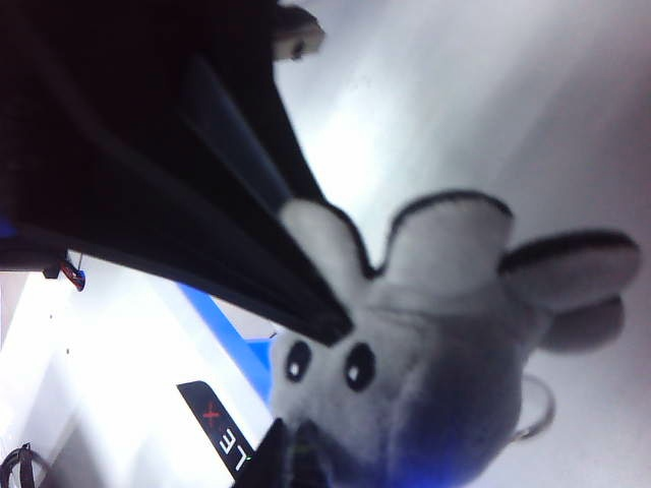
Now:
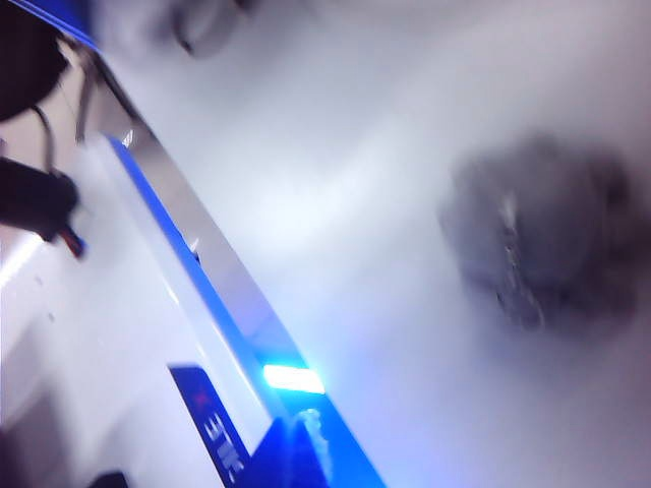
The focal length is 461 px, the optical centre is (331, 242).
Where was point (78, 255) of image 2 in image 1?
[80, 286]
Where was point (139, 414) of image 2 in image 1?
[159, 436]
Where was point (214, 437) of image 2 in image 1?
[228, 452]
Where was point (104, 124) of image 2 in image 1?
hidden
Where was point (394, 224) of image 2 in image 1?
[363, 201]
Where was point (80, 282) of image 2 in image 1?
[85, 312]
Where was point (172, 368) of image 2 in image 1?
[180, 386]
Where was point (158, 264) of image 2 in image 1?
[149, 283]
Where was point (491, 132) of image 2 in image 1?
[447, 77]
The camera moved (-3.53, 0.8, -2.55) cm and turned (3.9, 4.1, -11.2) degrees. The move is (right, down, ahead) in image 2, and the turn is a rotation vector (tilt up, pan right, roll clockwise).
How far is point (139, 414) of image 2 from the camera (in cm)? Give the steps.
Match in image 1: (159, 436)
Lens distortion: small
With the camera's turn undone = (159, 436) rotated by (-3.9, -4.1, 11.2) degrees = (74, 438)
Disparity in x = 74 - 139 = -65 px
Pixels from centre = 74 - 331 = -257 px
Depth = (focal length * move right - pixels from centre * move ahead) / disparity = (461 * (-3.53) - (-257) * (-2.55)) / (-65) = (-1627.33 - 655.35) / (-65) = -2282.68 / (-65) = 35.1 cm
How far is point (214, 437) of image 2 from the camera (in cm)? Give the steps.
Match in image 1: (228, 452)
Lens distortion: small
With the camera's turn undone = (228, 452) rotated by (-3.9, -4.1, 11.2) degrees = (144, 467)
Disparity in x = 144 - 214 = -70 px
Pixels from centre = 144 - 331 = -187 px
Depth = (focal length * move right - pixels from centre * move ahead) / disparity = (461 * (-3.53) - (-187) * (-2.55)) / (-70) = (-1627.33 - 476.85) / (-70) = -2104.18 / (-70) = 30.1 cm
